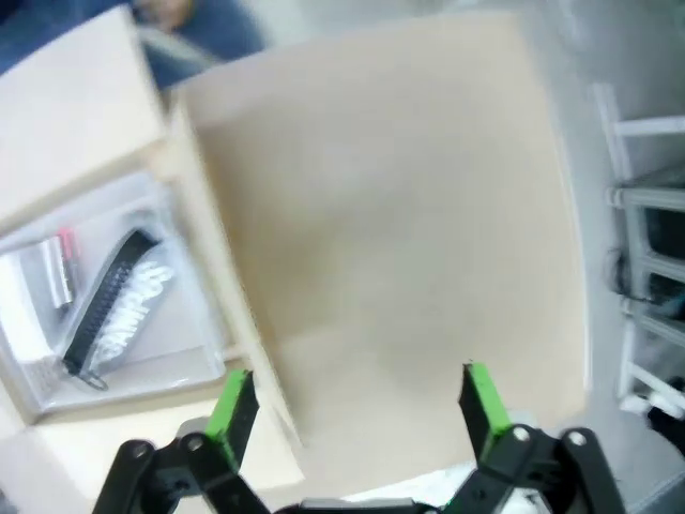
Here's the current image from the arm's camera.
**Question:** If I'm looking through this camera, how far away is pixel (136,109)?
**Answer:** 10.9 inches.

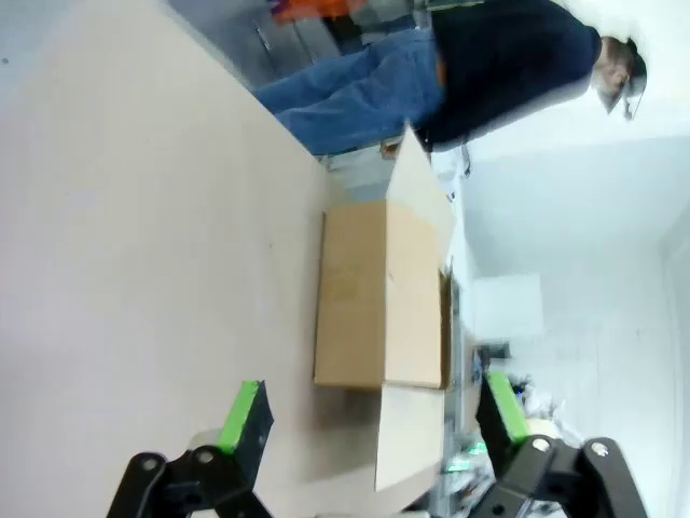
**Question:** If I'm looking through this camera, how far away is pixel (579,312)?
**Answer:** 121.1 inches.

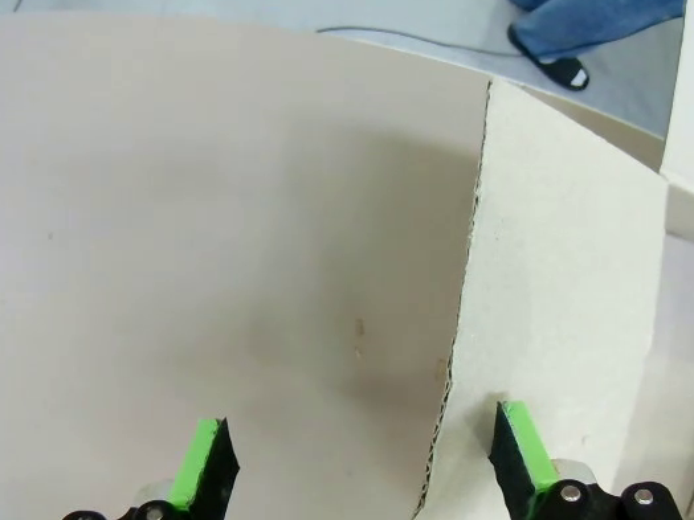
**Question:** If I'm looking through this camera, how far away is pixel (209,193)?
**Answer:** 10.3 inches.

